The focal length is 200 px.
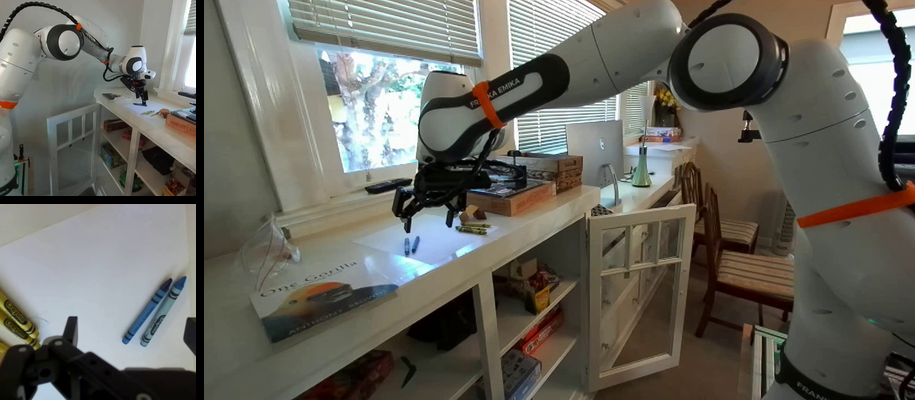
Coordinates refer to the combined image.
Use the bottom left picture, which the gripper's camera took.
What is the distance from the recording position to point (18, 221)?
0.14m

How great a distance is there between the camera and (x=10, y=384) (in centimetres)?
8.2

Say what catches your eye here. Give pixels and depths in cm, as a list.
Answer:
- paper (91, 280): 17.3 cm

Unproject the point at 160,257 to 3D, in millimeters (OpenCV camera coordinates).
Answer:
(54, -38, 173)

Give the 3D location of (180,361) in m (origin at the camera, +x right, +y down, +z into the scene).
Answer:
(0.111, 0.080, 0.270)

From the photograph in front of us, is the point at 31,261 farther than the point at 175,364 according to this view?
No

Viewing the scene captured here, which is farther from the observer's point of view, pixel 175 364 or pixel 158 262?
pixel 175 364

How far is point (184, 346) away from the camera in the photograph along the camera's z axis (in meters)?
0.25

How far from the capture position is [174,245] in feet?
0.55

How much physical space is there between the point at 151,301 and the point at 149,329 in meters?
0.04

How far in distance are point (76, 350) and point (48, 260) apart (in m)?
0.08

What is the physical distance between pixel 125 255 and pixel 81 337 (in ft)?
0.32

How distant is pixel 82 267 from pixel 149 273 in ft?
0.20

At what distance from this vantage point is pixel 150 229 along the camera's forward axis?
0.515 ft

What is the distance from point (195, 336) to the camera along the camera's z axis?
0.14 m

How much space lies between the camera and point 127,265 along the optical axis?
0.17 m

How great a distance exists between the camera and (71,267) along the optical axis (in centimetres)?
16.2

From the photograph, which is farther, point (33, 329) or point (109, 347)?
point (109, 347)
